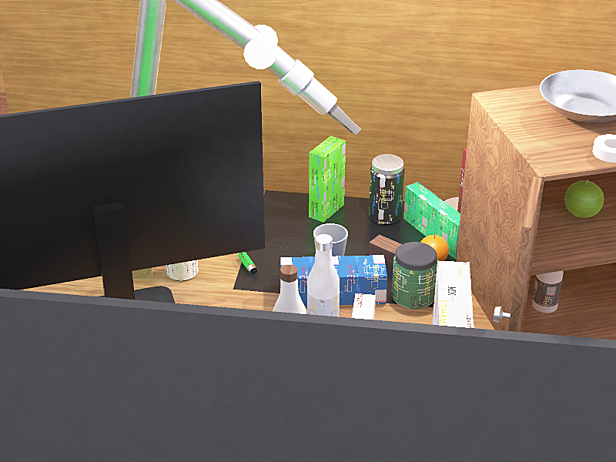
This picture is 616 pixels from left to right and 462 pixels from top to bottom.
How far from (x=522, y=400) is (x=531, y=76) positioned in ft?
3.420

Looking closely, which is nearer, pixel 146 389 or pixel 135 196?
pixel 146 389

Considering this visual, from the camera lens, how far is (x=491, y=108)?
2.020 meters

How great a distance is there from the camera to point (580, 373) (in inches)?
66.08

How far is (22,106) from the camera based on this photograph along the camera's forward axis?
2.767 meters

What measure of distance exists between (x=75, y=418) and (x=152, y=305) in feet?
0.981

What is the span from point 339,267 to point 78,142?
583mm

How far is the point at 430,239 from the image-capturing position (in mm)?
2276

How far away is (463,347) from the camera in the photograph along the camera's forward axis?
1.680 metres

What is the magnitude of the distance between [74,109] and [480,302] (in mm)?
881

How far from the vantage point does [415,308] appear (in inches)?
85.37

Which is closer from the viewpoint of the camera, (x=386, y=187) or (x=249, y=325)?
(x=249, y=325)

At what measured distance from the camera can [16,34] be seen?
265.3cm

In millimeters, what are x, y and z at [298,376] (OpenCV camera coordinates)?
(-15, 235, 1759)

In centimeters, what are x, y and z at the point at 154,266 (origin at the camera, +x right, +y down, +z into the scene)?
(-29.3, 6.7, 208.6)

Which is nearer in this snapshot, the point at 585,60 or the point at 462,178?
the point at 462,178

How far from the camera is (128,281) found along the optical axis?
6.745 ft
